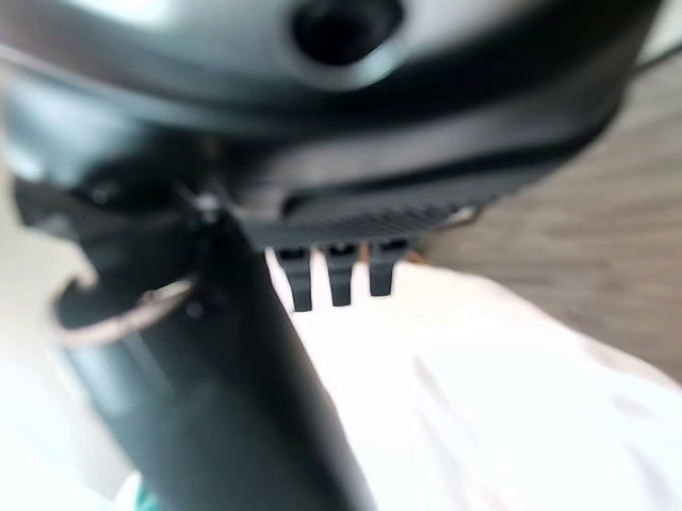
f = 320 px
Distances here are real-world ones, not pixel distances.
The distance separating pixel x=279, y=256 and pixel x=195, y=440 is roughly 7 cm.
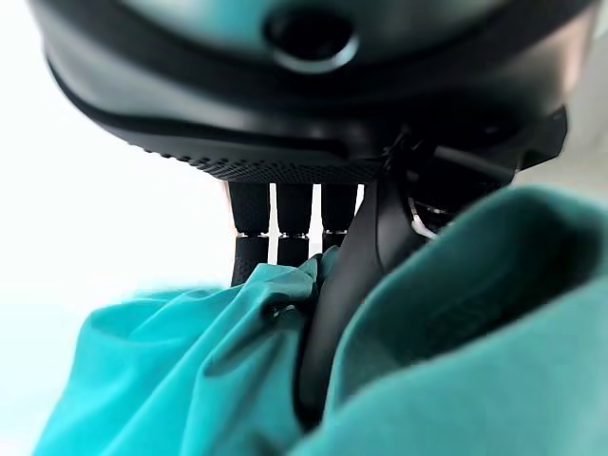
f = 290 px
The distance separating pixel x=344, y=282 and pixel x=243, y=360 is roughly 3 cm.
